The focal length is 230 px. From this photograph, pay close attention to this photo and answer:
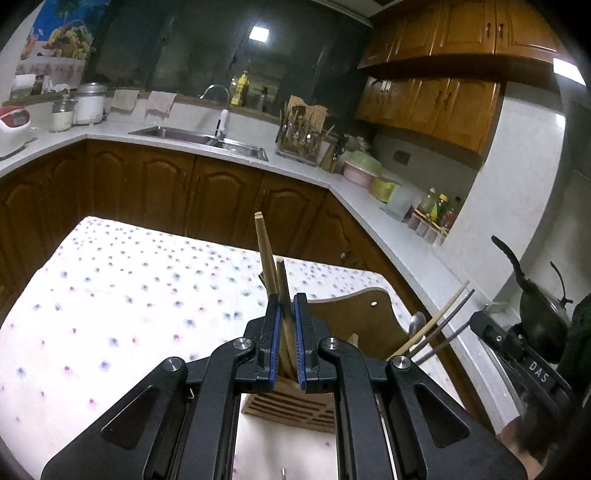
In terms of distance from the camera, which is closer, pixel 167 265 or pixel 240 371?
pixel 240 371

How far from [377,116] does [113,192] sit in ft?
5.579

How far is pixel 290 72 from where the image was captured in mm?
1393

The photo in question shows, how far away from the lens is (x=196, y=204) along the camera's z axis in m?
1.133

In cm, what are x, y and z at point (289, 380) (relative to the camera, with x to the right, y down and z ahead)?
(0.4, 10.9, 15.6)

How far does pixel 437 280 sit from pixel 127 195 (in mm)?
1457

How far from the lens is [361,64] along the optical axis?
1.299m

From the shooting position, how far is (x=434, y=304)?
459 millimetres

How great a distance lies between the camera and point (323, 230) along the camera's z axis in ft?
3.867

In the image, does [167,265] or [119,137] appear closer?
[167,265]

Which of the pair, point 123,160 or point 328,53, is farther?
point 328,53

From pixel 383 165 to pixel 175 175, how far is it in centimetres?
145.4

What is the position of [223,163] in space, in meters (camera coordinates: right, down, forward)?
(-0.301, -0.390, 1.052)

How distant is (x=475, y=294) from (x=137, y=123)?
2.093 m

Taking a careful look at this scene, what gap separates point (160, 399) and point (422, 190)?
1473mm

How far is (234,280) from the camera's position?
40.3cm

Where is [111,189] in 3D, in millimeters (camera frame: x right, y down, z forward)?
(-968, -295, 983)

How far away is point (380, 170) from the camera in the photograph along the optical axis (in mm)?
1491

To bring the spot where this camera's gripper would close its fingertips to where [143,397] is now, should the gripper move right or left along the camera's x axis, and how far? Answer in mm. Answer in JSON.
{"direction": "left", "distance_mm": 40}

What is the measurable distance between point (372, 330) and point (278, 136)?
54.83 inches

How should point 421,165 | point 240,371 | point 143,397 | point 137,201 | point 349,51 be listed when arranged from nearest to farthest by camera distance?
point 143,397
point 240,371
point 137,201
point 421,165
point 349,51

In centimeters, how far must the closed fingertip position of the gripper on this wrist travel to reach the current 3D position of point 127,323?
25.4

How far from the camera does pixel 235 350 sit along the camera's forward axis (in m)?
0.072

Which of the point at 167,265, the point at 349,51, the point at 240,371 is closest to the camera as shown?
the point at 240,371

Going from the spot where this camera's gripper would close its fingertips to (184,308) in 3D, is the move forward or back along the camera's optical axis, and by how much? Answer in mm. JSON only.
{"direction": "forward", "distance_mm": 178}

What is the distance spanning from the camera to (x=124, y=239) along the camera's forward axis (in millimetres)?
375

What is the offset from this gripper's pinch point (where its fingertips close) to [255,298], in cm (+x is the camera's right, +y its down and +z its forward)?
(-4.9, 6.2, 25.1)
